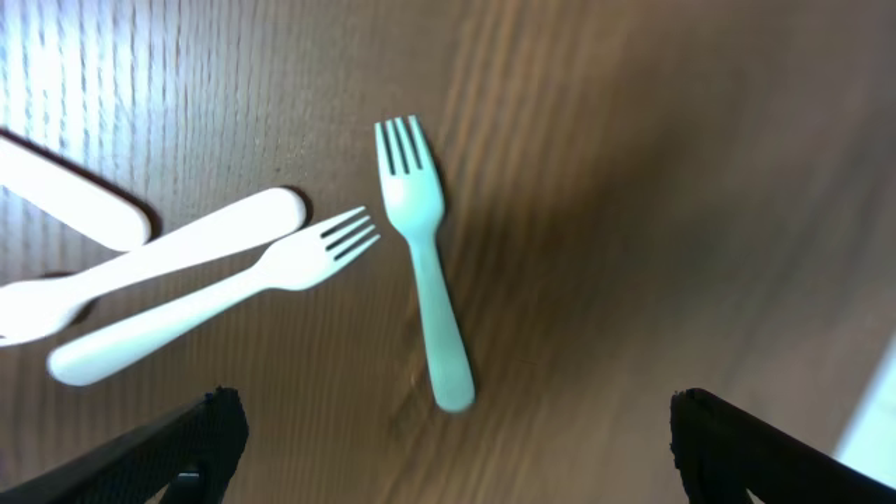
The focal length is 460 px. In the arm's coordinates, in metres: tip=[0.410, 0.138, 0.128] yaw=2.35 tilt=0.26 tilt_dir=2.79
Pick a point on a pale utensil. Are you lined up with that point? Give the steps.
Pale utensil: pixel (409, 177)
Where the gripper would land: (384, 227)
Error right in the image ~ 0.012 m
Error up in the image ~ 0.025 m
Image right, in the arm's axes = (cos(yaw), sin(yaw)) = (cos(2.35), sin(2.35)) = (-0.703, 0.711)
Image up, in the arm's axes = (-sin(yaw), cos(yaw)) = (-0.711, -0.703)
Move = error right * image right + error up * image up = 0.012 * (-0.703, 0.711) + 0.025 * (-0.711, -0.703) = (-0.026, -0.009) m
New position = tip + move = (0.410, 0.138) + (-0.026, -0.009) = (0.384, 0.129) m
Distance to move = sqrt((-0.026)**2 + (-0.009)**2) = 0.028 m
Lined up (within 0.02 m)? 0.028 >= 0.02, so no
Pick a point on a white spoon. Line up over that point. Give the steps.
White spoon: pixel (91, 209)
Where the gripper would land: (384, 227)
Error right in the image ~ -0.123 m
Error up in the image ~ 0.015 m
Image right, in the arm's axes = (cos(yaw), sin(yaw)) = (cos(2.35), sin(2.35)) = (-0.703, 0.711)
Image up, in the arm's axes = (-sin(yaw), cos(yaw)) = (-0.711, -0.703)
Move = error right * image right + error up * image up = -0.123 * (-0.703, 0.711) + 0.015 * (-0.711, -0.703) = (0.076, -0.098) m
New position = tip + move = (0.410, 0.138) + (0.076, -0.098) = (0.486, 0.040) m
Distance to move = sqrt(0.076**2 + (-0.098)**2) = 0.124 m
Lined up before the move (within 0.02 m)? 0.124 >= 0.02, so no
